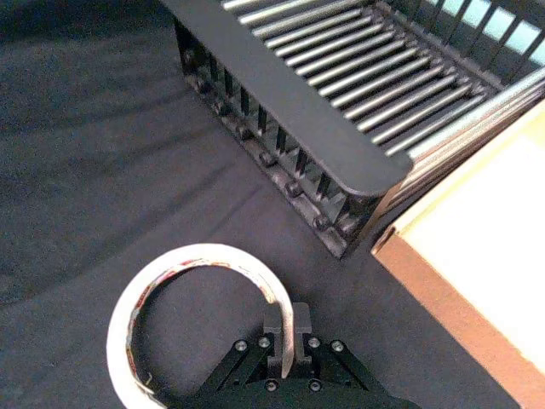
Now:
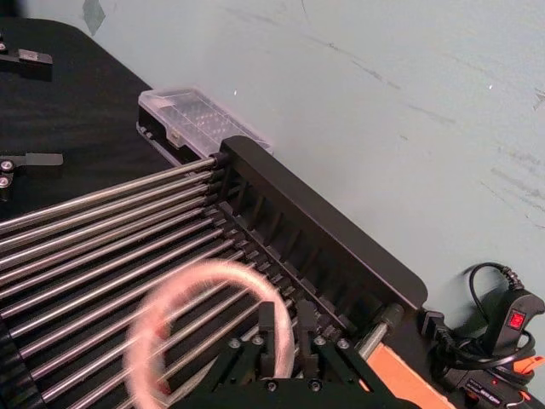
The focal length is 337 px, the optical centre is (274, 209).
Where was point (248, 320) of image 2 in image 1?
[412, 90]
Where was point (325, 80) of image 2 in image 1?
out of view
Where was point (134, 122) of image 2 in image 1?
out of view
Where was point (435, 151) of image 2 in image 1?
out of view
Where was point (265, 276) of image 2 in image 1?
[426, 59]
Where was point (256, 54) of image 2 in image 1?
out of view
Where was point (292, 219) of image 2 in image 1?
out of view
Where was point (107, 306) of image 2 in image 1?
[298, 71]
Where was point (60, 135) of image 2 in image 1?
out of view
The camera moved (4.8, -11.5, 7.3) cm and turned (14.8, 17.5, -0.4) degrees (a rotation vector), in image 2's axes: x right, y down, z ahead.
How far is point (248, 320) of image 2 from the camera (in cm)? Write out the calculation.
Match in image 1: (412, 90)
Lens distortion: small
With the camera's turn undone = (412, 90) rotated by (-14.8, -17.5, 0.4) degrees = (298, 187)
Shift in y = 187 − 320 = -133 px
Pixels from centre = 187 − 209 = -22 px
Depth = (focal length × move down − pixels from centre × move ahead) / shift = (337 × (-11.5) − (-22) × 7.3) / (-133) = (-3875.5 − (-160.6)) / (-133) = -3714.9 / (-133) = 27.9 cm
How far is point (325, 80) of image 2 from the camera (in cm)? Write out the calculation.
Match in image 1: out of view, so can't triangulate
Estimated depth ≈ 33.9 cm
